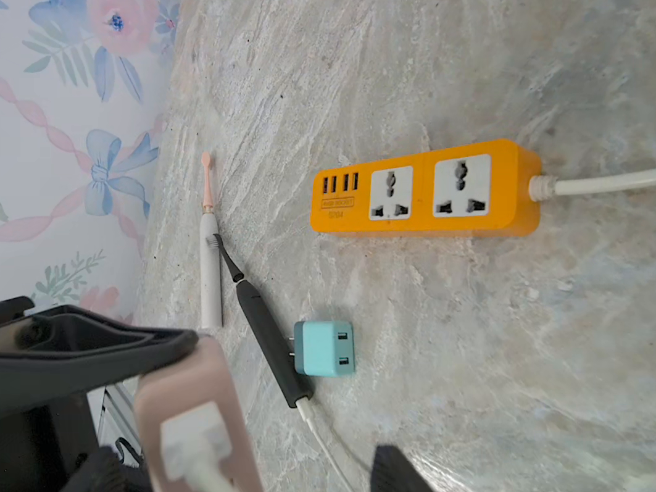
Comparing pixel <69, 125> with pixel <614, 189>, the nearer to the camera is pixel <614, 189>.
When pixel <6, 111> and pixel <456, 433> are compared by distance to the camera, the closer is pixel <456, 433>.
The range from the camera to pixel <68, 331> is 13.5 cm.
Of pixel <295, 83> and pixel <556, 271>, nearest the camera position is pixel <556, 271>.
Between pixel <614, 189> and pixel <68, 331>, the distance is 25.9 cm.
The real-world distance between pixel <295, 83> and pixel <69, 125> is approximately 44.5 cm.
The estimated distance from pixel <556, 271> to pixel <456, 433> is 11.2 cm.
